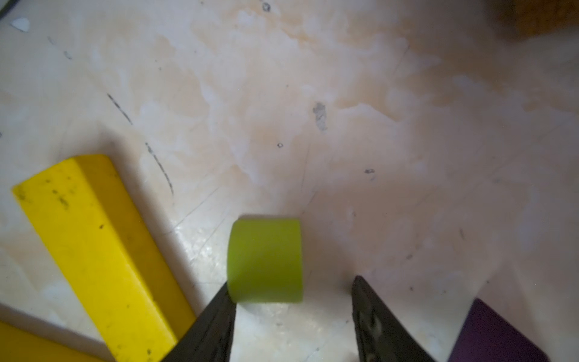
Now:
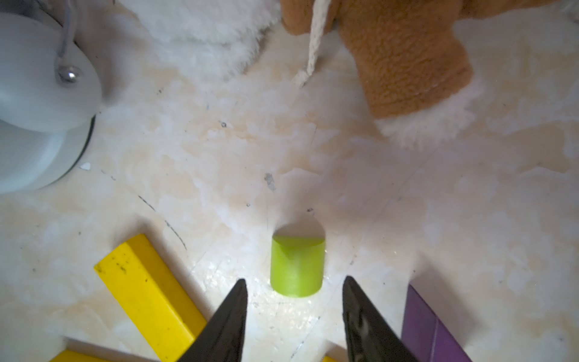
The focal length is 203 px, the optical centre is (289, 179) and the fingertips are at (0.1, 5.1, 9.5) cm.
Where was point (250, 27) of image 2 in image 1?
out of view
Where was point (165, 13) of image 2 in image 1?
out of view
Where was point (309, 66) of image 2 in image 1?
out of view
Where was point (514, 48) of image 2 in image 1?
out of view
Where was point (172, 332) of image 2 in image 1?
[133, 312]
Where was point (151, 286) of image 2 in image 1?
[108, 237]
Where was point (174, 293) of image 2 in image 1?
[144, 254]
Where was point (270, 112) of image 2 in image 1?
[343, 5]
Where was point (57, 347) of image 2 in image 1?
out of view
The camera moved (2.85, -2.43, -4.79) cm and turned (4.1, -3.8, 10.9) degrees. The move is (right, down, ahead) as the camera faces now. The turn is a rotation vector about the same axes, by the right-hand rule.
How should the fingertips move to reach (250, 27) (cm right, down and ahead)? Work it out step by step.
In image 1: out of view, so can't triangulate
Estimated depth ≈ 10.8 cm
Right of the camera ≈ -2.1 cm
Down from the camera ≈ -7.5 cm
Offset = (right, down, depth) - fingertips = (-2.1, -7.5, 10.8) - (0.1, 5.1, 9.5) = (-2.2, -12.6, 1.3) cm
Would closing now pinch that exact spot? no
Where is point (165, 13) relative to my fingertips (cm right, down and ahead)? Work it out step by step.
In image 1: out of view, so can't triangulate
Estimated depth ≈ 8.9 cm
Right of the camera ≈ -5.5 cm
Down from the camera ≈ -6.8 cm
Offset = (right, down, depth) - fingertips = (-5.5, -6.8, 8.9) - (0.1, 5.1, 9.5) = (-5.6, -11.9, -0.6) cm
Would closing now pinch that exact spot? no
